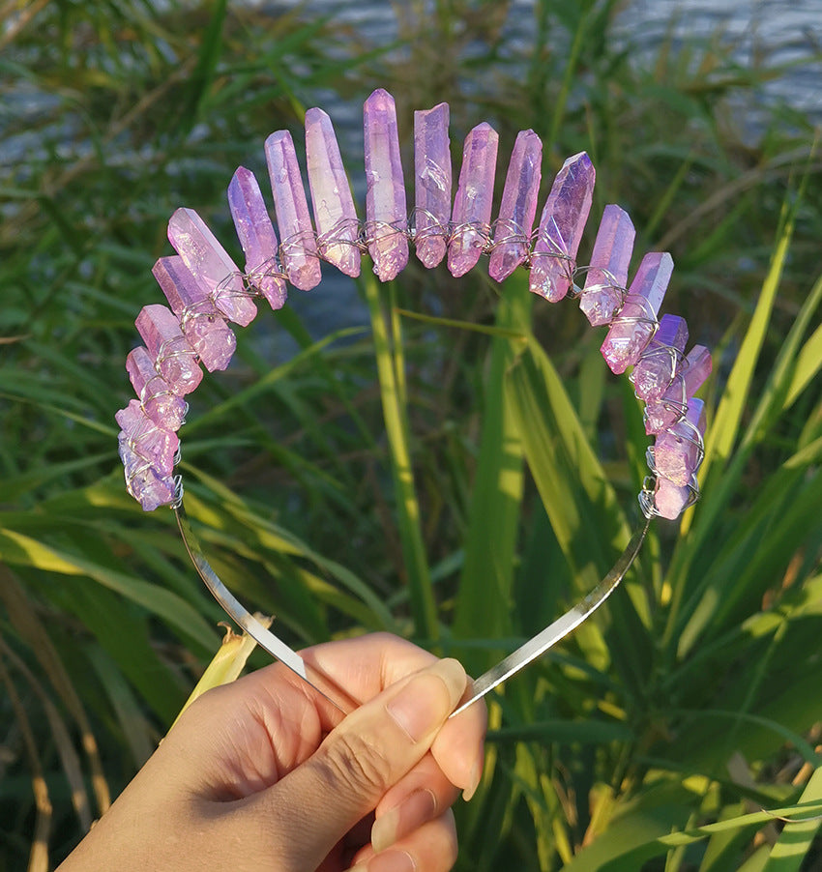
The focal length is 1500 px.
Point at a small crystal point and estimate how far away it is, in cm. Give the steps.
Location: (384, 187)
Edges: (378, 88), (390, 279)
Span in the image = √((390 - 378)² + (279 - 88)²) = 191 px
Physical span ≈ 4.8 cm
Distance from the camera = focal length × physical span / span in the image = 1500 × 4.8 / 191 = 37.7 cm
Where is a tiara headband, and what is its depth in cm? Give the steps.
Location: (386, 244)
Edges: (144, 306), (686, 326)
Span in the image = √((686 - 144)² + (326 - 306)²) = 542 px
Physical span ≈ 13.7 cm
Distance from the camera = focal length × physical span / span in the image = 1500 × 13.7 / 542 = 37.9 cm
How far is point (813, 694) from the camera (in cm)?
38.7
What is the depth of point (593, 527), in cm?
41.6
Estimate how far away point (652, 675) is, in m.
0.410
